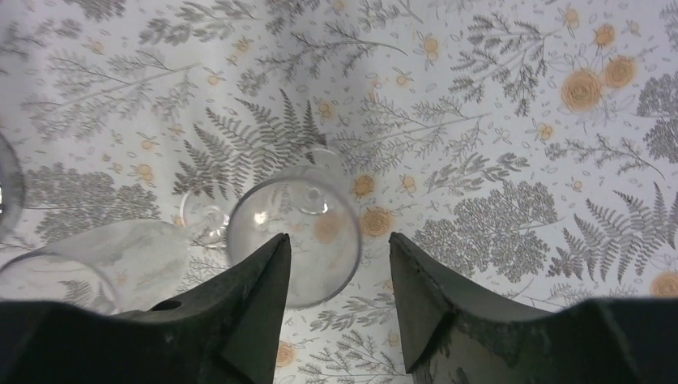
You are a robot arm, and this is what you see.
<question>depth of the spot at pixel (319, 206)</question>
<answer>344 mm</answer>
<question>Distance from camera to the spot at pixel (636, 279): does it exceed 200 mm? Yes or no?</question>
<answer>yes</answer>
<question>Please report the distance between the lens and the spot at pixel (47, 349).</question>
<answer>32 mm</answer>
<question>please estimate depth for the spot at pixel (378, 197)</question>
<answer>347 mm</answer>
<question>What distance is the spot at pixel (508, 235) from the camera at?</question>
<answer>357 mm</answer>
<question>Give me the depth of the spot at pixel (203, 253).</question>
<answer>347 mm</answer>
